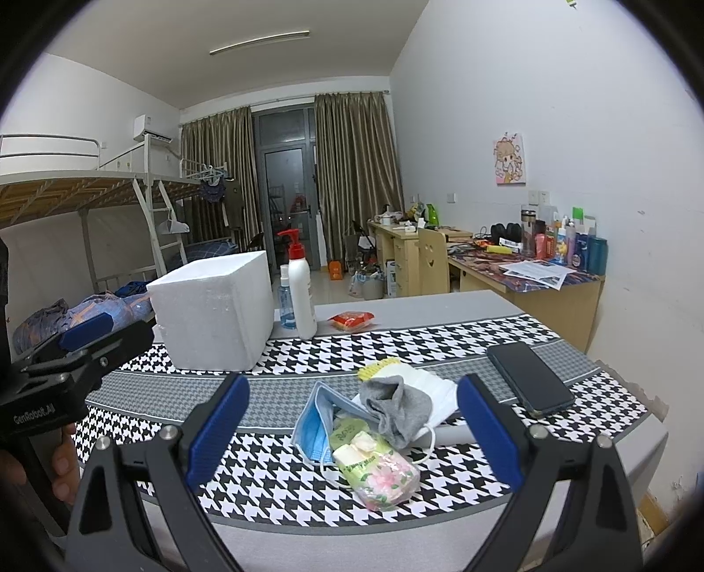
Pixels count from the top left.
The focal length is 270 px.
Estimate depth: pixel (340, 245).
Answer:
Estimated at 3875 mm.
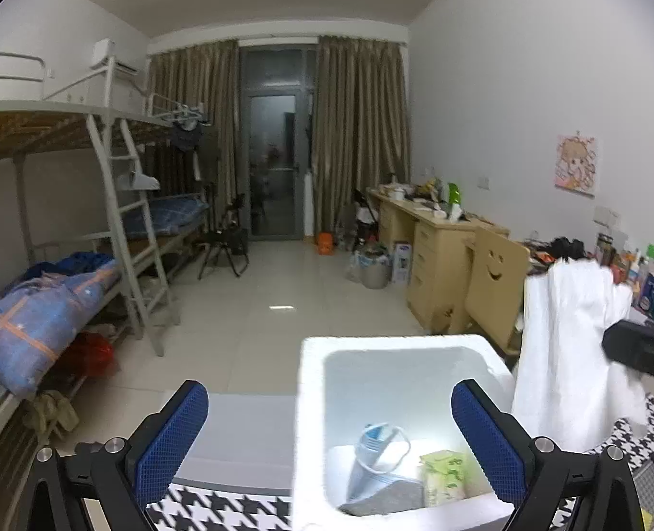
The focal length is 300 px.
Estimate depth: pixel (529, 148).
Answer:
Estimated at 1412 mm.
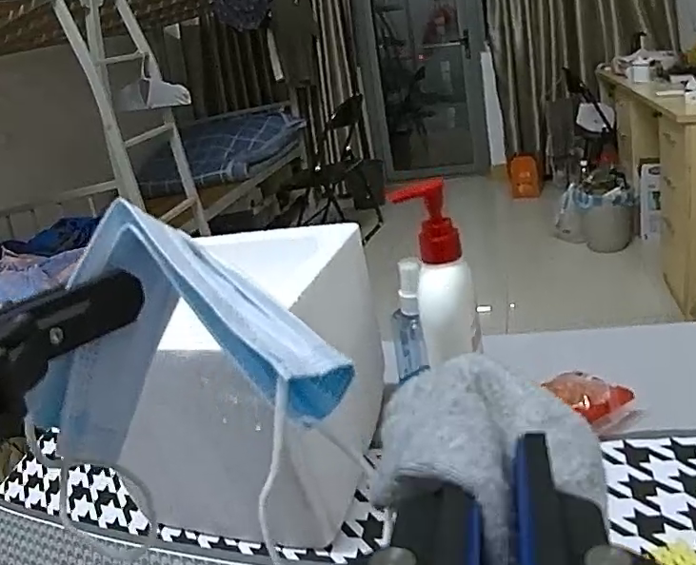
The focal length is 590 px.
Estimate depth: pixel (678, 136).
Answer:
Estimated at 1618 mm.
